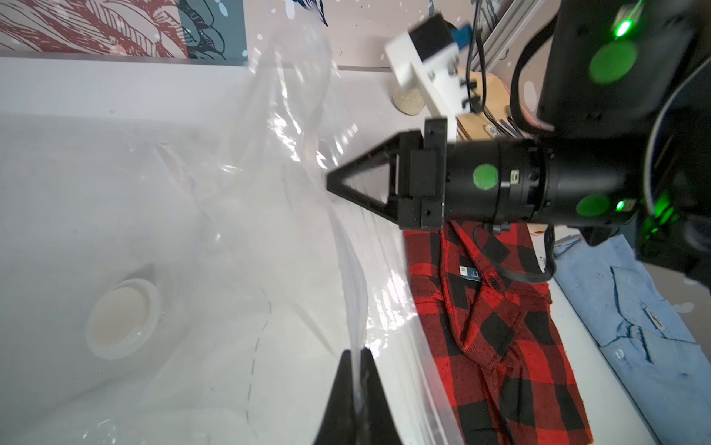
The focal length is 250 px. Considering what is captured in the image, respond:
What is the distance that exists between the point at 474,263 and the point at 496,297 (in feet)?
0.147

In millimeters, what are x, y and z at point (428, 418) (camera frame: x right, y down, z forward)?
(74, 188, 248)

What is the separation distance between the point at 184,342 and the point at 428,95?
27.0 centimetres

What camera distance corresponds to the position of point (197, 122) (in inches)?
12.29

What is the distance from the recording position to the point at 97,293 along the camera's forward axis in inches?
8.19

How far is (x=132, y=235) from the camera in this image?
23.5 cm

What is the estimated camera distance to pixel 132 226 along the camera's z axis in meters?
0.238

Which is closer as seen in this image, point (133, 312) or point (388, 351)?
point (133, 312)

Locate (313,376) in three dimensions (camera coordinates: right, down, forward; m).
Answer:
(-0.038, 0.137, 0.231)

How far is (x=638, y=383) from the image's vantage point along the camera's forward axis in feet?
1.095

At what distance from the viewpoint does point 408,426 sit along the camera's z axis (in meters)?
0.239

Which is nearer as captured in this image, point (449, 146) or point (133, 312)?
point (449, 146)

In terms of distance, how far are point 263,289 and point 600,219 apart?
0.260 metres

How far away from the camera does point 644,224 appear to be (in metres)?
0.123

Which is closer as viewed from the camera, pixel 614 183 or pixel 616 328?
pixel 614 183

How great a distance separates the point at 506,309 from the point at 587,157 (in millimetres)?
227

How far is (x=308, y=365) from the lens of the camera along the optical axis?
0.234 metres

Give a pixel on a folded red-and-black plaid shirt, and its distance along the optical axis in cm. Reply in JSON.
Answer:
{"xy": [500, 327], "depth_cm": 28.9}
